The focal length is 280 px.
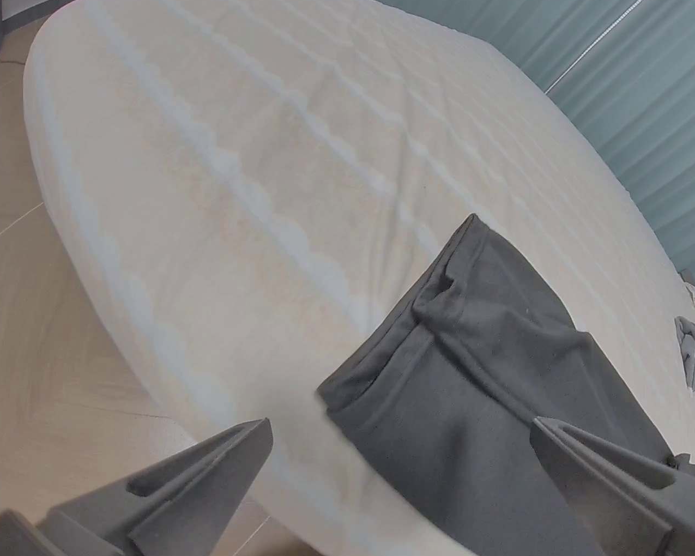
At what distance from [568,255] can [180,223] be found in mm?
347

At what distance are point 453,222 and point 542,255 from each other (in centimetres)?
11.4

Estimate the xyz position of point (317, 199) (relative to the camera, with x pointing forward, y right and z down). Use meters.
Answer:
(0.162, -0.018, -0.045)

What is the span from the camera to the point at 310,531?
95 millimetres

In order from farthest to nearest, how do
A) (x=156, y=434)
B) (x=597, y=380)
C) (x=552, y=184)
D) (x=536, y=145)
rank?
1. (x=536, y=145)
2. (x=552, y=184)
3. (x=597, y=380)
4. (x=156, y=434)

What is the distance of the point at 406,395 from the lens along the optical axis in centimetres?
12.4

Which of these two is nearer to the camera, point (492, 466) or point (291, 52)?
point (492, 466)

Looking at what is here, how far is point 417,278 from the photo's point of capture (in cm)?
16.2

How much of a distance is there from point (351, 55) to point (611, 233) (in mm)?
518

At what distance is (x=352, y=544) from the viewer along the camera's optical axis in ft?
0.31

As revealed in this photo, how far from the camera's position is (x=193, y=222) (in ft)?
0.43

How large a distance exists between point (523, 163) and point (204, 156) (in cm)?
36.7

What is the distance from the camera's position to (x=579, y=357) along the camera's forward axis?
0.17 metres

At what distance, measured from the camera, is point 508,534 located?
0.10 meters

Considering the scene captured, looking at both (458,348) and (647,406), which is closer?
(458,348)

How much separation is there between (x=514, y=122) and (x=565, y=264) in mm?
295

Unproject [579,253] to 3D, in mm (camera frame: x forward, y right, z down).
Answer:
(270, 278, -33)

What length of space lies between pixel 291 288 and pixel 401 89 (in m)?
0.26

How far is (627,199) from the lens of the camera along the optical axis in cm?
67.4

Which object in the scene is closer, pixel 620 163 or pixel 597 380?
pixel 597 380

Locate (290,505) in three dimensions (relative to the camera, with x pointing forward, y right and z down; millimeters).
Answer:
(98, -27, 93)

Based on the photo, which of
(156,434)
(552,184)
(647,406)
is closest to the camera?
(156,434)

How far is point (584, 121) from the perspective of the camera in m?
1.00
